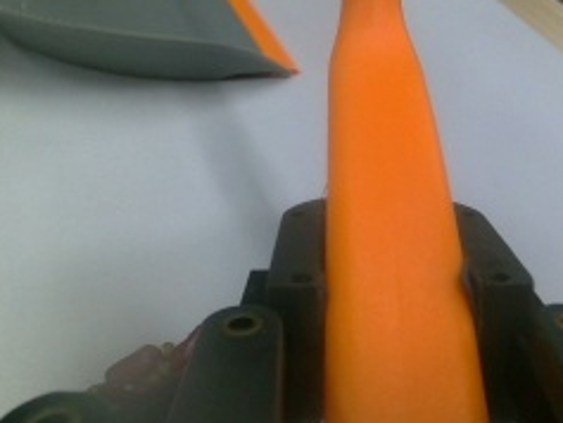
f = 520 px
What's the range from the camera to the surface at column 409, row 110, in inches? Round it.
approximately 4 in
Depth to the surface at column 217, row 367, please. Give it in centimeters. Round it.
approximately 6 cm
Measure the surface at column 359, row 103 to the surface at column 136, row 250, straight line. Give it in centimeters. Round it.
approximately 11 cm
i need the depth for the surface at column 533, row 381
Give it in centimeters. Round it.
approximately 7 cm
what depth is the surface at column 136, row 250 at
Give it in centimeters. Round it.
approximately 18 cm
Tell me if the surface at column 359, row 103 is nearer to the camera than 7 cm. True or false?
false
